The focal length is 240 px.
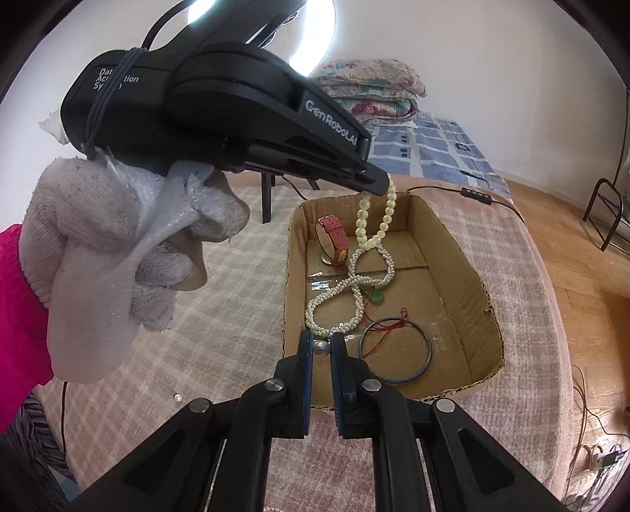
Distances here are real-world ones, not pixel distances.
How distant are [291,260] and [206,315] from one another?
0.132 meters

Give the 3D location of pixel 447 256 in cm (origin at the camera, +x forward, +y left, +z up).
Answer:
(23.7, -14.3, 1.9)

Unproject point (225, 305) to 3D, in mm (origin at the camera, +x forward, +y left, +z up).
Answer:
(282, 112, -38)

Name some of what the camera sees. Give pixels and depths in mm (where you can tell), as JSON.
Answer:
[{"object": "box", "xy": [441, 256], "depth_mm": 250}, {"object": "cream beads", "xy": [368, 225]}, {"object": "dark bangle", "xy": [396, 351]}, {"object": "small silver ball", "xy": [322, 349], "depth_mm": 221}, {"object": "loose pearl", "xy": [178, 398], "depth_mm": 200}, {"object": "pink watch", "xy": [335, 236], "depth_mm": 262}]

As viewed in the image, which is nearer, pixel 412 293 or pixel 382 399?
pixel 382 399

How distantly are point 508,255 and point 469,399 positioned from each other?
0.231m

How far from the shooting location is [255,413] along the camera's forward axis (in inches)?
2.41

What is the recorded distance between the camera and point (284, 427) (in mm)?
62

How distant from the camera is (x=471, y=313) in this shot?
193mm

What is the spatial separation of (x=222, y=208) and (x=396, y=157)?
64.5 centimetres

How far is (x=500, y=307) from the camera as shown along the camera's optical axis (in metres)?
0.224

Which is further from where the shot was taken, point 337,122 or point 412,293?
point 412,293

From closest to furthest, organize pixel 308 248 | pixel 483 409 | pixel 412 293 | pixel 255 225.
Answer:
pixel 483 409 → pixel 412 293 → pixel 308 248 → pixel 255 225

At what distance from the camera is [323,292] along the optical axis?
0.266 meters

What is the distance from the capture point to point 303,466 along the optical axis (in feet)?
0.505

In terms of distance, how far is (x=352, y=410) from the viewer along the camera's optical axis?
6.8 centimetres

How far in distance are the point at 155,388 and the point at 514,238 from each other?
55.2cm

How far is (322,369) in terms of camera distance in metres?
0.209
